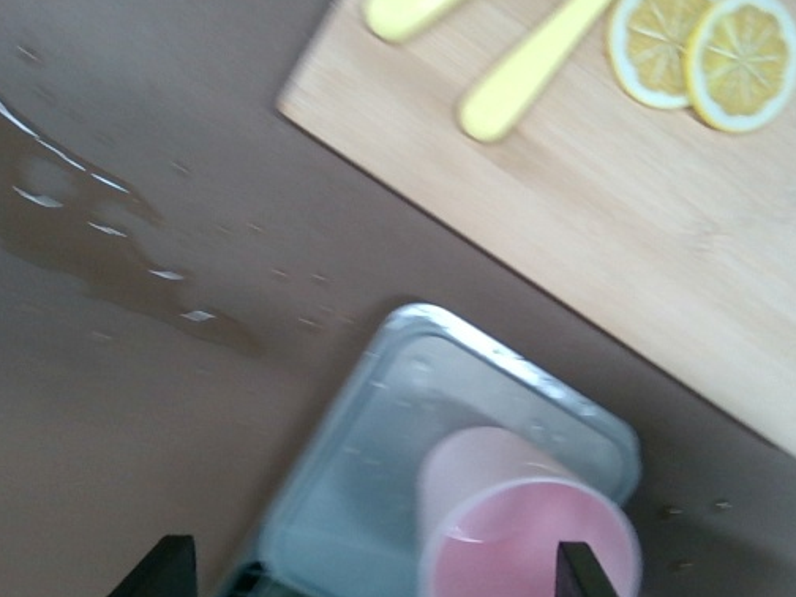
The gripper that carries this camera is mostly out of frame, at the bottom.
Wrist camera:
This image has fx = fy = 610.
Along the approach direction, how far must the gripper still advance to reach the puddle at x=57, y=209? A rough figure will do. Use a full sentence.
Looking down the gripper's axis, the fingertips are behind the puddle at x=57, y=209 by 5 inches.
How much left-right adjustment before the fingers are lined up with the puddle at x=57, y=209? A rough figure will do. Use a full sentence.
The lateral offset of the puddle at x=57, y=209 from the gripper fingertips is 6 inches left.
up/down in my cam frame to face the puddle at x=57, y=209
Use a full sentence.
In the wrist camera image, pointing straight at the puddle at x=57, y=209 requires the gripper to move up.
